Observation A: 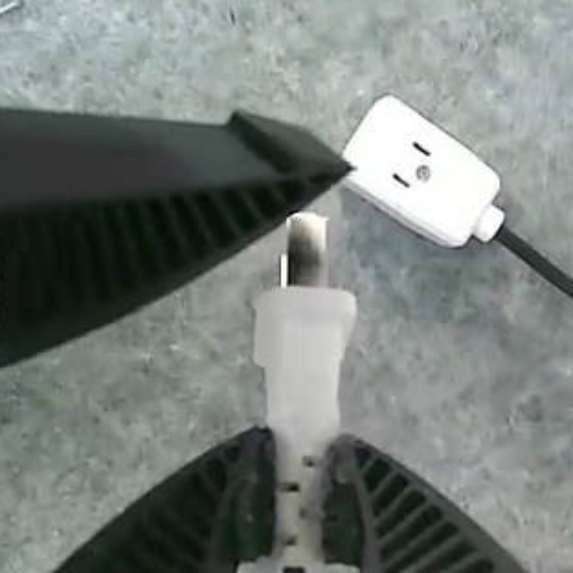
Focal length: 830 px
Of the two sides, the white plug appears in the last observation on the right.
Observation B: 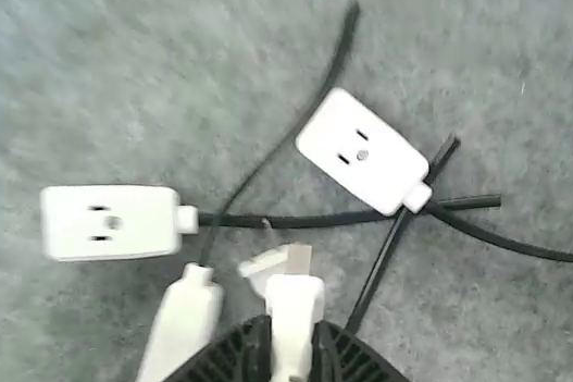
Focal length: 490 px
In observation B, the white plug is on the left.
